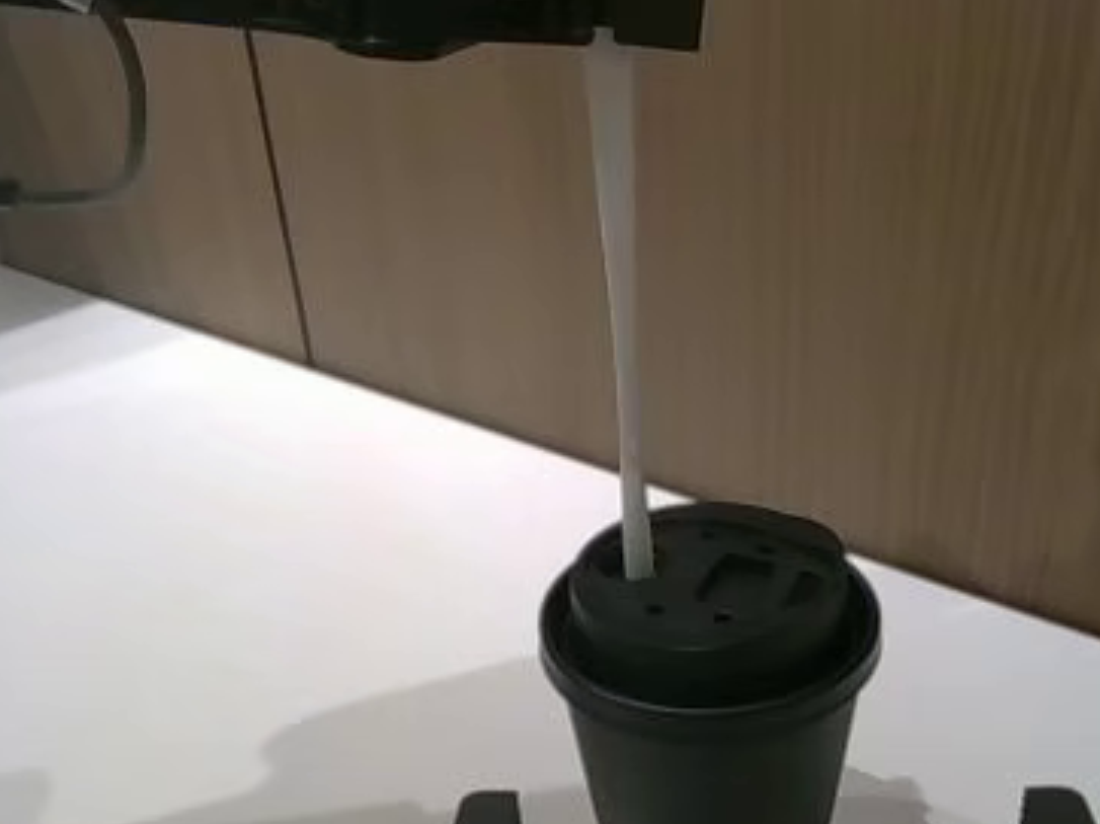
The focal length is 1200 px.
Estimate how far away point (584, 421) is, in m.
0.586
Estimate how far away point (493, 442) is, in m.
0.616
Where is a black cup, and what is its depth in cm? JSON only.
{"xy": [712, 676], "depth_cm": 28.3}
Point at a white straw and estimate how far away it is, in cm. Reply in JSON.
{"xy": [606, 59], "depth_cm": 24.4}
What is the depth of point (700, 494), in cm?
56.2
